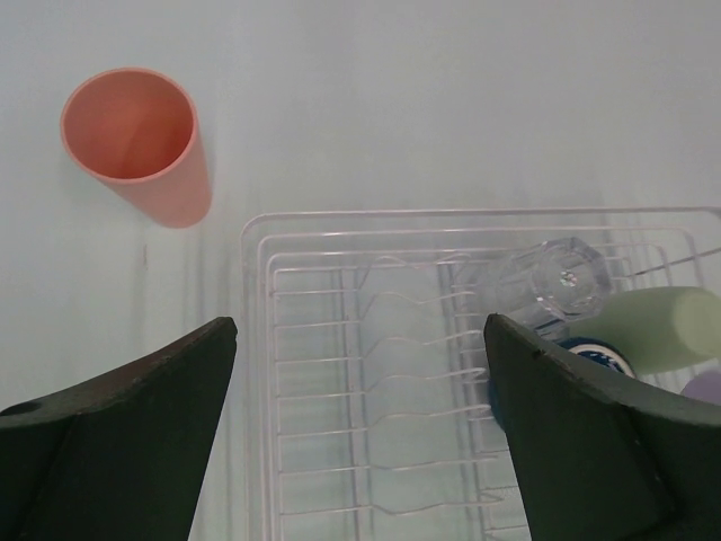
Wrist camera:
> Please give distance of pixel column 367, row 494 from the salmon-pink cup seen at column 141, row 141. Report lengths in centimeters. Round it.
roughly 35 centimeters
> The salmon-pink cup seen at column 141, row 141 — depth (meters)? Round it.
That's 0.36 meters.
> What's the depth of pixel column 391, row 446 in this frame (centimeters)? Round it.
Depth: 39 centimeters.
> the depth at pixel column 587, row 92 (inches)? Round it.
20 inches, roughly.
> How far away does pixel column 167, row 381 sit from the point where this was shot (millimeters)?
Somewhere near 98 millimeters.
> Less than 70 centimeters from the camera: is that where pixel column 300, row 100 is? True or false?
True.
